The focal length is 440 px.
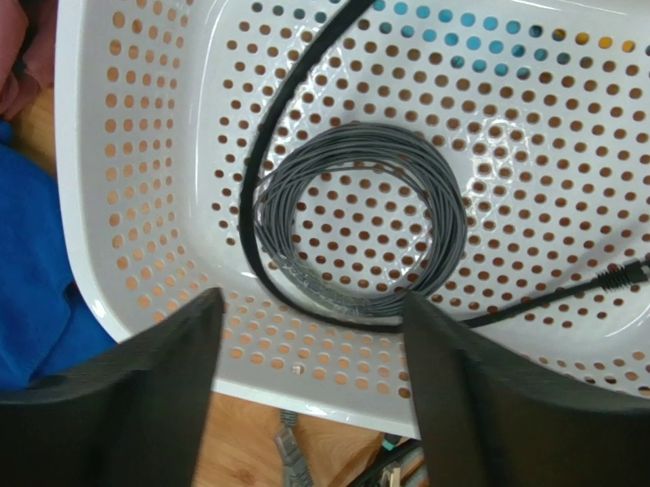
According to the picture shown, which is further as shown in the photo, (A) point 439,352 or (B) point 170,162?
(B) point 170,162

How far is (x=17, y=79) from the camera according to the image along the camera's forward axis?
26.8cm

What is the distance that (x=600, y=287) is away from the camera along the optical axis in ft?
0.864

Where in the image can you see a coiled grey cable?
(363, 218)

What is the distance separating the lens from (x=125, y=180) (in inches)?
8.83

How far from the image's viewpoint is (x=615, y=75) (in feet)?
0.774

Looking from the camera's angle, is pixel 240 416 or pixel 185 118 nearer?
pixel 185 118

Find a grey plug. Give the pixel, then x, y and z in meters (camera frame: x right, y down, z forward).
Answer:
(292,446), at (-0.022, 0.140, 0.299)

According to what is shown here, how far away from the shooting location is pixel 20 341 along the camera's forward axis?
0.293 m

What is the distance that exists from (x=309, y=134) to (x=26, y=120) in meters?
0.192

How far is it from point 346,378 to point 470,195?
0.422 feet

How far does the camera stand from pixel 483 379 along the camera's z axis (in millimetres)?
78

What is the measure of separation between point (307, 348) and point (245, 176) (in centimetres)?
11.0

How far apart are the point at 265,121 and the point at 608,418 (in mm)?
242

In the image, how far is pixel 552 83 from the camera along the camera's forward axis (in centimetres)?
24.0

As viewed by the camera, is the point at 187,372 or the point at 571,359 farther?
the point at 571,359

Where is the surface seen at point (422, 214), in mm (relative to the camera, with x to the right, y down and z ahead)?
(59, -18, 266)

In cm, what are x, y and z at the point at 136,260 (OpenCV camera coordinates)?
(-10.3, 0.9, 23.8)

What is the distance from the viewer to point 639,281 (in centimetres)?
25.2
